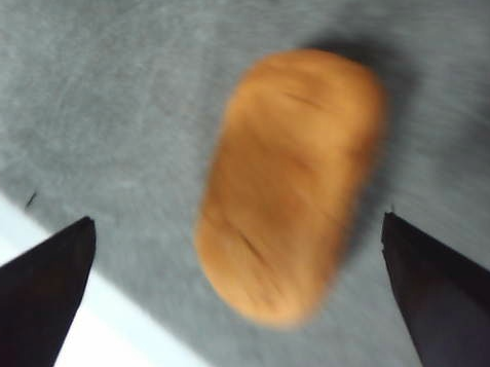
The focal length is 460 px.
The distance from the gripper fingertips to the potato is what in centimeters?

It's 2.0 centimeters.

